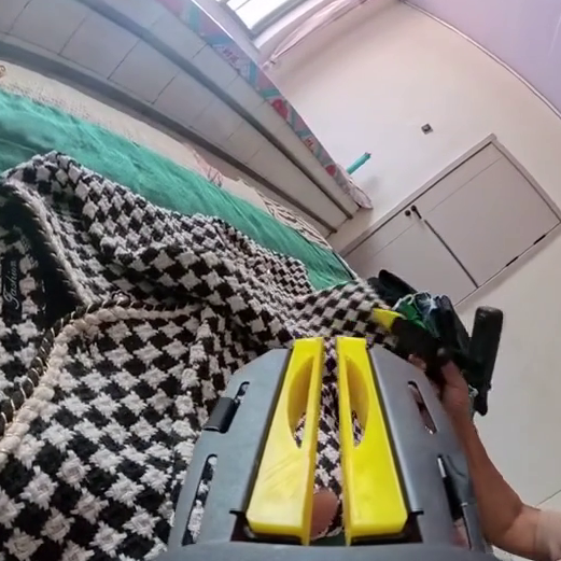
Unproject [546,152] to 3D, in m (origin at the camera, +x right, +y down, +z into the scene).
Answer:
(2.343, -1.368, 2.019)

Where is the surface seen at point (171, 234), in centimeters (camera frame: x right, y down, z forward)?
(-14.2, -6.4, 39.2)

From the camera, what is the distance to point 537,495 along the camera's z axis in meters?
1.63

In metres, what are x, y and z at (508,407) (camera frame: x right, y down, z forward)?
(1.978, 1.035, 1.961)

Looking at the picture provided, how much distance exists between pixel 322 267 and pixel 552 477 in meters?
2.98

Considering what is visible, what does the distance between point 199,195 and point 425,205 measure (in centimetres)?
246.9

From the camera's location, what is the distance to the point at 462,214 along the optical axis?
2373mm

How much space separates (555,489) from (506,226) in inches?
101.46

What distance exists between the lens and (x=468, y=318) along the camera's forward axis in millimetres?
2211

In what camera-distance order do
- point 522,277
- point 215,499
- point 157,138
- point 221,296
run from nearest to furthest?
1. point 215,499
2. point 221,296
3. point 157,138
4. point 522,277

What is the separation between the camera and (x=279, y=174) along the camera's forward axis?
194.1cm

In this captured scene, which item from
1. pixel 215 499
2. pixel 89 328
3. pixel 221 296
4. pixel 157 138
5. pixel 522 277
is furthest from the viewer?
pixel 522 277

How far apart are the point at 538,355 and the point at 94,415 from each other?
9.604 ft

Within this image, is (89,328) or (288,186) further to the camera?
(288,186)

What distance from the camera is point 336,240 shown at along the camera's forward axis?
9.589ft

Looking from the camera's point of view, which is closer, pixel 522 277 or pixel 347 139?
pixel 522 277

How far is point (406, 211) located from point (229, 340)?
8.777 ft

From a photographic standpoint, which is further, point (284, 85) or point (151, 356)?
point (284, 85)

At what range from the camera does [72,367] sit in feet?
0.64

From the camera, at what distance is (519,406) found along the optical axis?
1.91m

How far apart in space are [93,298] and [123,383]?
0.266ft

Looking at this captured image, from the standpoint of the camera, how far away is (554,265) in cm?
192.4

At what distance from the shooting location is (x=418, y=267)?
8.318 feet
